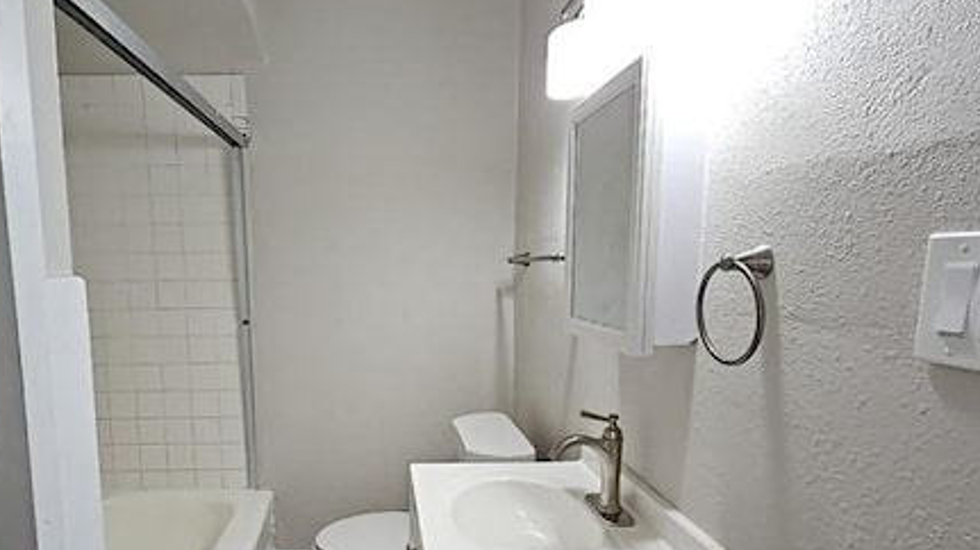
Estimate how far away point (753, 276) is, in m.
0.83
